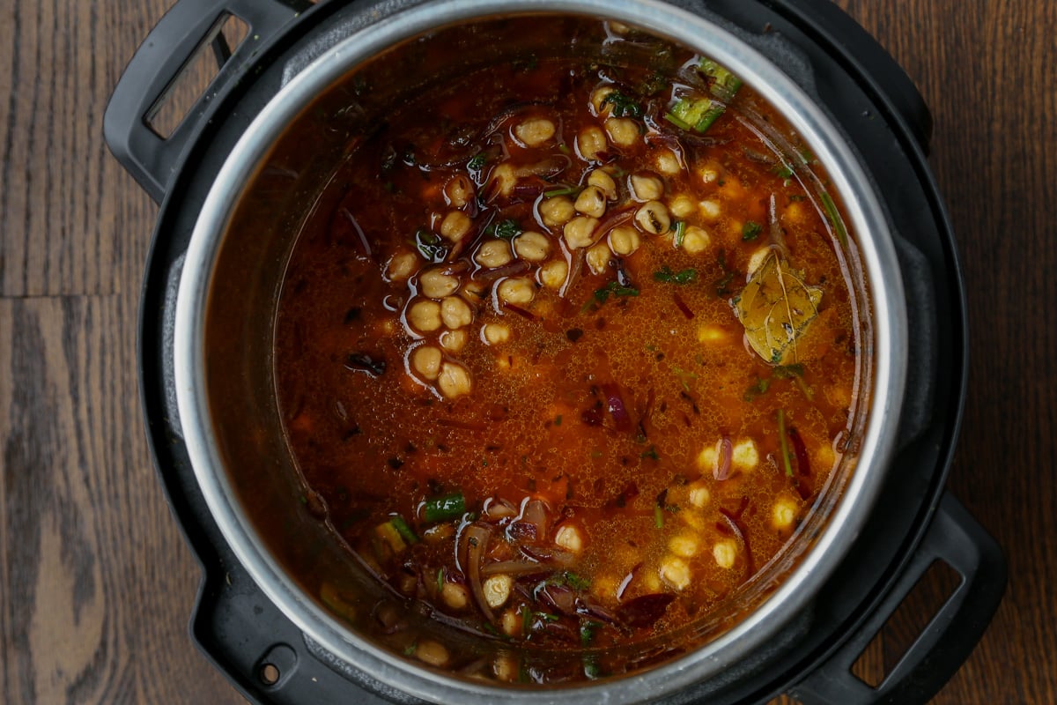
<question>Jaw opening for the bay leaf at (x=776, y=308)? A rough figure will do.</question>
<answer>3 cm</answer>
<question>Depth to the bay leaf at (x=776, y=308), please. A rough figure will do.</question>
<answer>47 cm</answer>
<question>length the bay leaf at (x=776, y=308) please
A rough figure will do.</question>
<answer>4 cm</answer>
